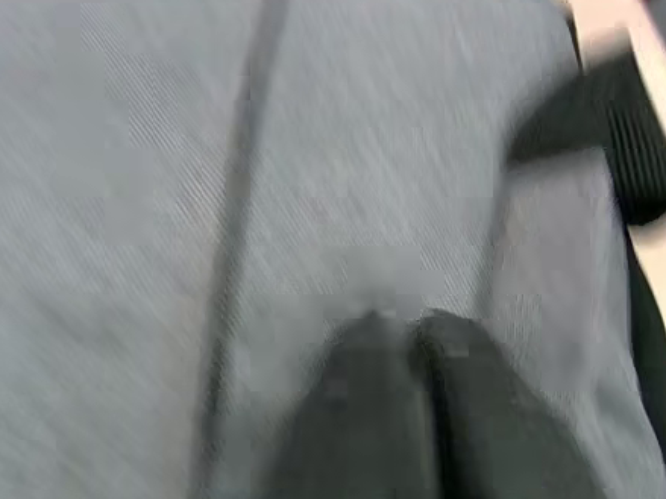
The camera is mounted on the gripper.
How far off is the spot at [261, 187] from whoever took this picture? (in m)

0.108

what depth is the spot at [199, 231] at
(in m)

0.102

Depth reading at the spot at [507, 175]? (in m)

0.118

Looking at this photo, what's the depth of the spot at [120, 149]? (in m)

0.110

